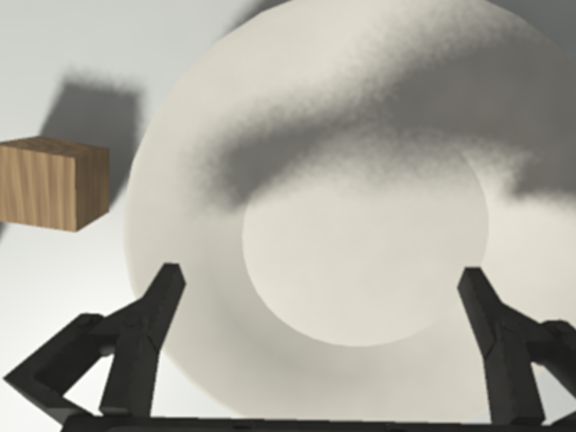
[request] Given point (220, 83) and the plate at (370, 201), return the one farther from the camera.
[reply] The plate at (370, 201).
[request] Is it more than 7.7 centimeters from the camera to the block at (49, 183)?
[reply] Yes.
[request] How far back from the lens is point (144, 265)?
[reply] Around 14.7 centimeters.
[request] is point (450, 190) further away than 35 centimeters from cam
[reply] No.
[request] I'd like the distance from the camera to point (92, 100).
[reply] Around 14.9 centimeters.
[request] Let me know the depth of point (154, 18).
[reply] Around 13.8 centimeters.
[request] What's the camera depth reading for point (150, 20)?
[reply] Around 13.9 centimeters.
[request] Can you estimate how far point (144, 265) is from the block at (49, 183)?
[reply] Around 4.4 centimeters.
